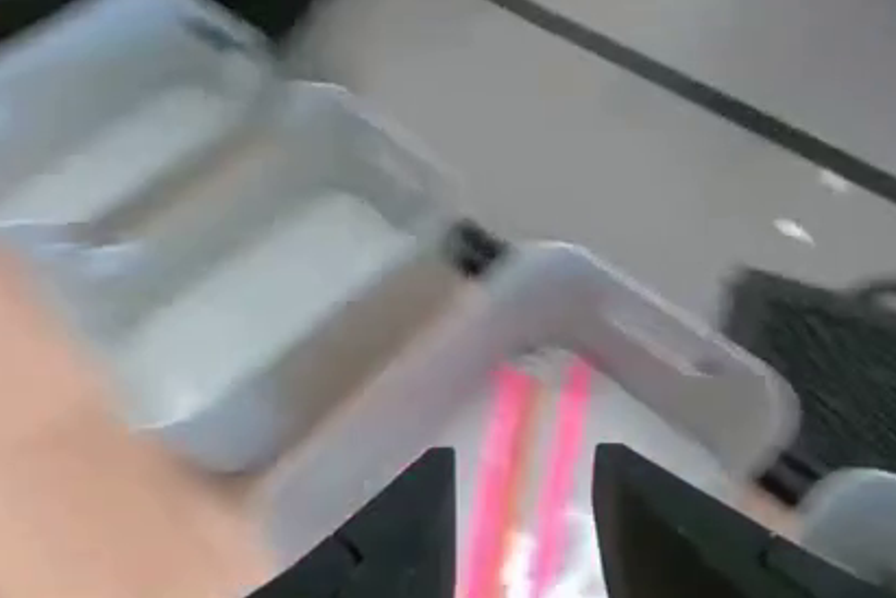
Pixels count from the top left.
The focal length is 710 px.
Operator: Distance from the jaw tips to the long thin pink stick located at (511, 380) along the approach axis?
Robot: Approximately 9.9 inches
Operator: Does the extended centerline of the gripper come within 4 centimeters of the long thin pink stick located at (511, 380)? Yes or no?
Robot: No
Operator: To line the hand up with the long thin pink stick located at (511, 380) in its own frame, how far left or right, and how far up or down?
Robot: Right by 0.8 inches, then down by 3.6 inches
